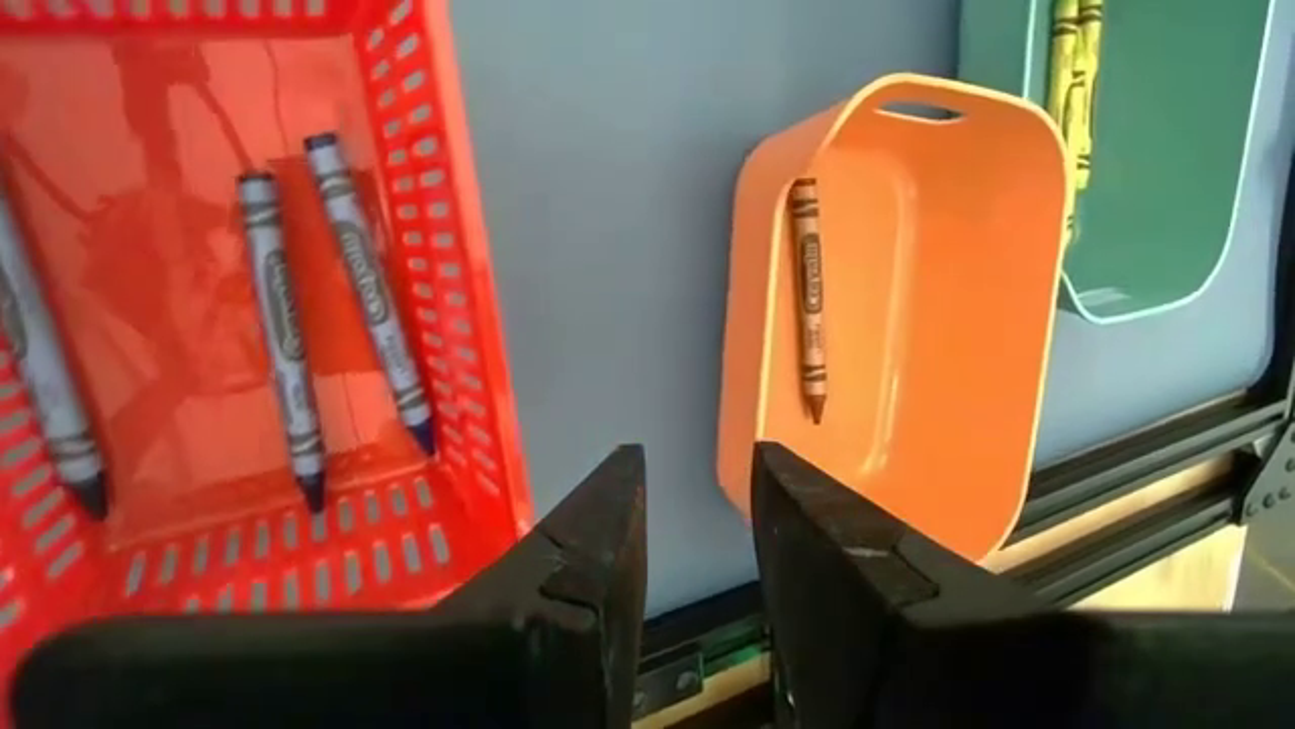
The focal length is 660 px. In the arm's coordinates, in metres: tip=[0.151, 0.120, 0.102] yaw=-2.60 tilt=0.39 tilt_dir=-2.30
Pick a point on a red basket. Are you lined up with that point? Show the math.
Red basket: at (168, 92)
Spot straight below the gripper: (552, 344)
Gap right in the image ~ -0.092 m
Gap up in the image ~ 0.070 m
Image right, in the arm's axes = (cos(yaw), sin(yaw)) = (cos(-2.60), sin(-2.60)) = (-0.857, -0.516)
Image up, in the arm's axes = (-sin(yaw), cos(yaw)) = (0.516, -0.857)
Move = gap right * image right + gap up * image up = -0.092 * (-0.857, -0.516) + 0.070 * (0.516, -0.857) = (0.115, -0.013) m
New position = tip + move = (0.151, 0.120) + (0.115, -0.013) = (0.266, 0.107) m
Distance to move = sqrt(0.115**2 + (-0.013)**2) = 0.116 m
Lined up (within 0.02 m)? 0.116 >= 0.02, so no
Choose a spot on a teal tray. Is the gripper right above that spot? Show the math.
Teal tray: at (1184, 47)
Spot straight below the gripper: (552, 344)
Gap right in the image ~ 0.256 m
Gap up in the image ~ 0.105 m
Image right, in the arm's axes = (cos(yaw), sin(yaw)) = (cos(-2.60), sin(-2.60)) = (-0.857, -0.516)
Image up, in the arm's axes = (-sin(yaw), cos(yaw)) = (0.516, -0.857)
Move = gap right * image right + gap up * image up = 0.256 * (-0.857, -0.516) + 0.105 * (0.516, -0.857) = (-0.165, -0.222) m
New position = tip + move = (0.151, 0.120) + (-0.165, -0.222) = (-0.014, -0.102) m
Distance to move = sqrt((-0.165)**2 + (-0.222)**2) = 0.277 m
Lined up (within 0.02 m)? 0.277 >= 0.02, so no
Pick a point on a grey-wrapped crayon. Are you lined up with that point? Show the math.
Grey-wrapped crayon: at (353, 231)
Spot straight below the gripper: (552, 344)
Gap right in the image ~ -0.055 m
Gap up in the image ~ 0.037 m
Image right, in the arm's axes = (cos(yaw), sin(yaw)) = (cos(-2.60), sin(-2.60)) = (-0.857, -0.516)
Image up, in the arm's axes = (-sin(yaw), cos(yaw)) = (0.516, -0.857)
Move = gap right * image right + gap up * image up = -0.055 * (-0.857, -0.516) + 0.037 * (0.516, -0.857) = (0.066, -0.003) m
New position = tip + move = (0.151, 0.120) + (0.066, -0.003) = (0.217, 0.117) m
Distance to move = sqrt(0.066**2 + (-0.003)**2) = 0.066 m
Lined up (within 0.02 m)? 0.066 >= 0.02, so no
